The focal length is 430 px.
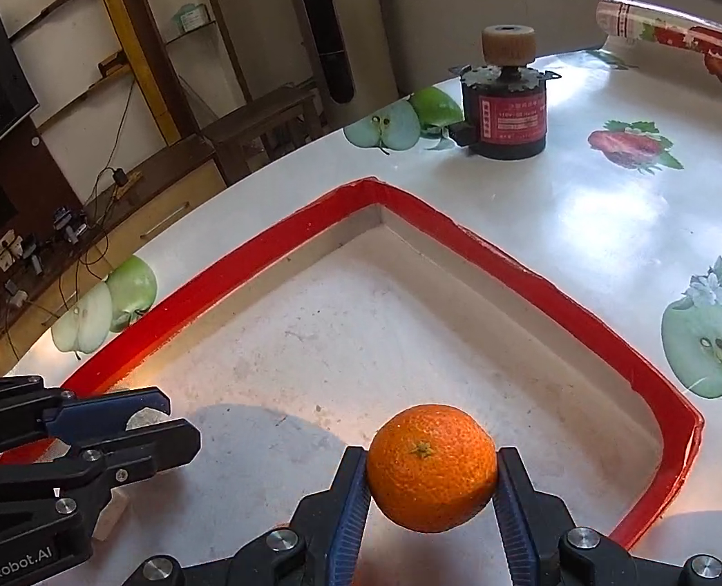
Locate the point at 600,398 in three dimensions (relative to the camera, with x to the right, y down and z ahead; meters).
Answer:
(0.091, 0.039, 0.141)

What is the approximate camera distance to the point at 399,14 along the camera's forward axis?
1676mm

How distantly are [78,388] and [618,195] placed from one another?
333 millimetres

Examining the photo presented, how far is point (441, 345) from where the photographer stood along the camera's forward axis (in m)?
0.178

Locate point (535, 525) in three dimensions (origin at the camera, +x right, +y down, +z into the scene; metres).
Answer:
(0.036, 0.049, 0.074)

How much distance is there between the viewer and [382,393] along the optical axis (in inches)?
6.67

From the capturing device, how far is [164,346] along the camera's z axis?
0.699 feet

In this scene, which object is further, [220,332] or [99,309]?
[99,309]

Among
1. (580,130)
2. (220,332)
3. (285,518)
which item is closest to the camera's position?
(285,518)

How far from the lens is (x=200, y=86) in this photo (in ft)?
5.626

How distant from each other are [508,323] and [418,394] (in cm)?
5.1

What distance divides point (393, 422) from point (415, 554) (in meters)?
0.052

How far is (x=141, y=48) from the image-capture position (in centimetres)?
143.6

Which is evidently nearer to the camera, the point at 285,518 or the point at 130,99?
the point at 285,518

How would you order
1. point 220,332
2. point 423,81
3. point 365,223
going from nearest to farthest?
1. point 220,332
2. point 365,223
3. point 423,81

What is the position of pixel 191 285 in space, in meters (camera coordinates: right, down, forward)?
(-0.088, -0.006, 0.209)

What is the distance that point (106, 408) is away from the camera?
155 mm

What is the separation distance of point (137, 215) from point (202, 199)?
0.279 metres

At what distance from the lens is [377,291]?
0.210 m

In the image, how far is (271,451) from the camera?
165 mm

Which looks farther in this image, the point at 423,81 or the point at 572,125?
the point at 423,81

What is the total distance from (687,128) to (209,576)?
1.361 feet

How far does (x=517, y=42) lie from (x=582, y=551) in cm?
26.2
